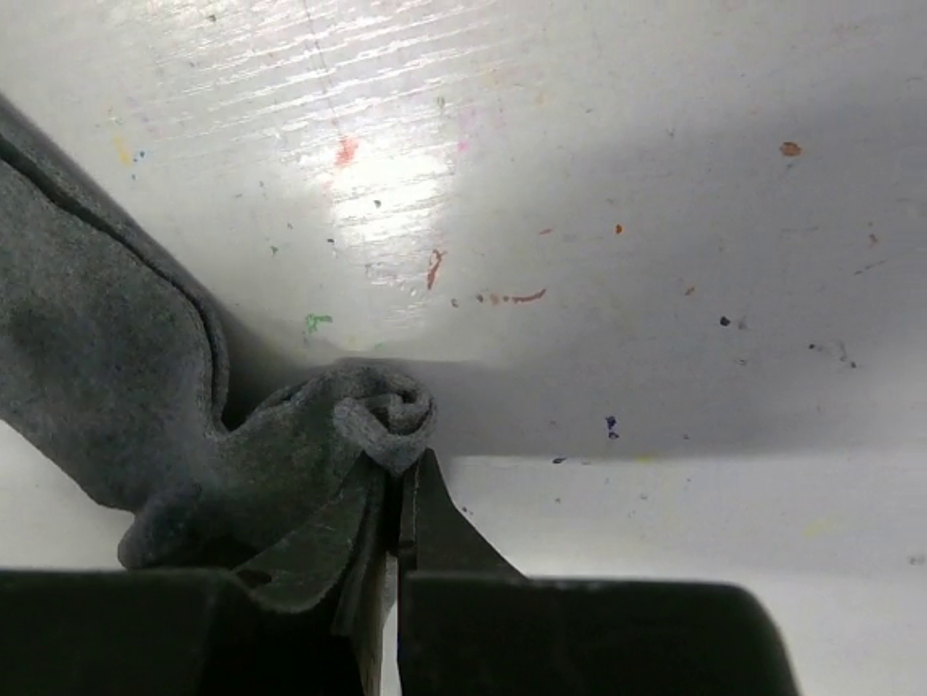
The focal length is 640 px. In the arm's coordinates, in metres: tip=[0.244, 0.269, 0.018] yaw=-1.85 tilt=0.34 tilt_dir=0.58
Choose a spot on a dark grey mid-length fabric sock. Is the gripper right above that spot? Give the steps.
Dark grey mid-length fabric sock: pixel (34, 297)
Where the gripper would land: (409, 441)
Error right in the image ~ -0.088 m
Error up in the image ~ 0.033 m
Image right, in the arm's axes = (cos(yaw), sin(yaw)) = (cos(-1.85), sin(-1.85)) = (-0.276, -0.961)
Image up, in the arm's axes = (-sin(yaw), cos(yaw)) = (0.961, -0.276)
Move = error right * image right + error up * image up = -0.088 * (-0.276, -0.961) + 0.033 * (0.961, -0.276) = (0.056, 0.075) m
New position = tip + move = (0.244, 0.269) + (0.056, 0.075) = (0.300, 0.344) m
Length of the move = sqrt(0.056**2 + 0.075**2) = 0.094 m
Lined up (within 0.02 m)? 0.094 >= 0.02, so no
